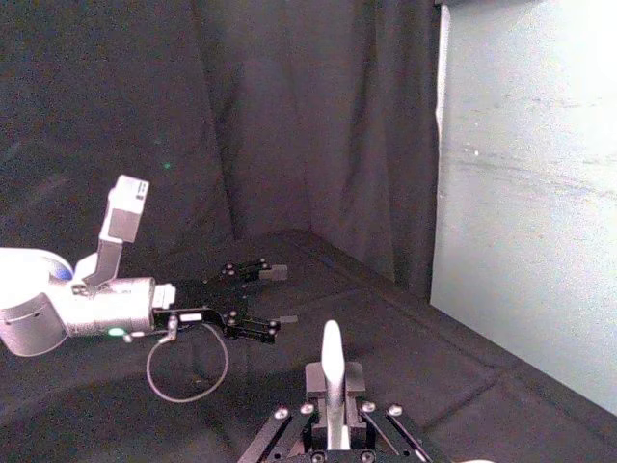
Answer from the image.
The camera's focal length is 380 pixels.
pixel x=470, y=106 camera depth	31 in.
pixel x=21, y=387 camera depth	19 in.
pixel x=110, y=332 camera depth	16 in.
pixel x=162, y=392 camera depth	18 in.
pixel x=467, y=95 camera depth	31 in.
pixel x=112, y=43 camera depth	27 in.
